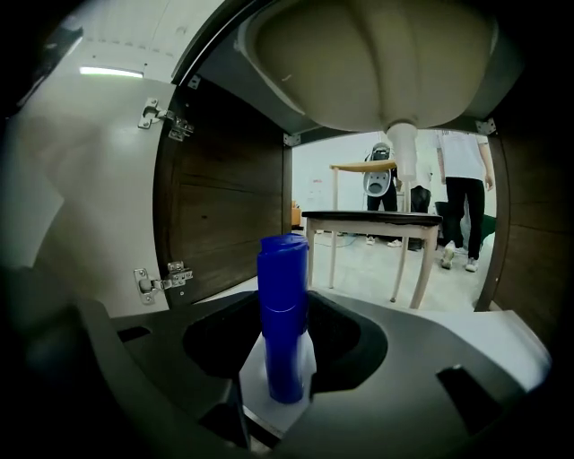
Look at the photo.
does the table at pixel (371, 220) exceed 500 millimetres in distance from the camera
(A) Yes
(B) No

(B)

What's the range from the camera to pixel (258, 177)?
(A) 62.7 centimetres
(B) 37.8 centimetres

(B)

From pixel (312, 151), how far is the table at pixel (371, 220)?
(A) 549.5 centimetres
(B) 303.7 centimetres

(B)

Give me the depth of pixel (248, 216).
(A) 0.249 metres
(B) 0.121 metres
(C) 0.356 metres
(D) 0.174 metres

(C)

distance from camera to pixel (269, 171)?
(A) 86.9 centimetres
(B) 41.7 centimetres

(B)

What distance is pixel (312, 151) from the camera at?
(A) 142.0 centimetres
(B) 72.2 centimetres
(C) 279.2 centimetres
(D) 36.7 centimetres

(C)

